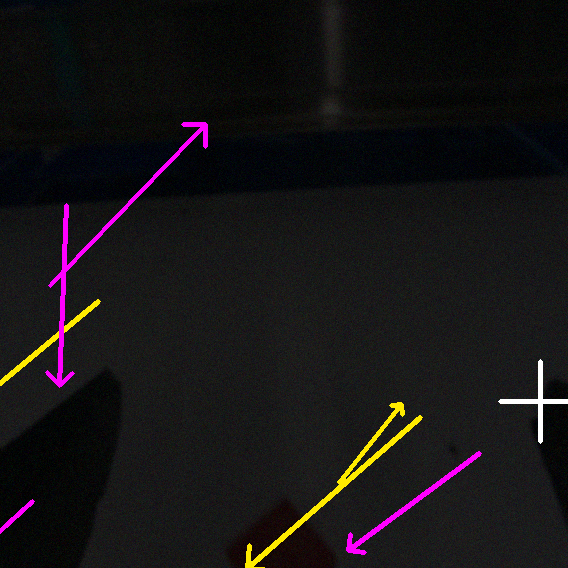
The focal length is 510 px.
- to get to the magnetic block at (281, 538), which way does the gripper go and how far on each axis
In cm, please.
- left by 1.0 cm, down by 13.0 cm, forward by 5.1 cm
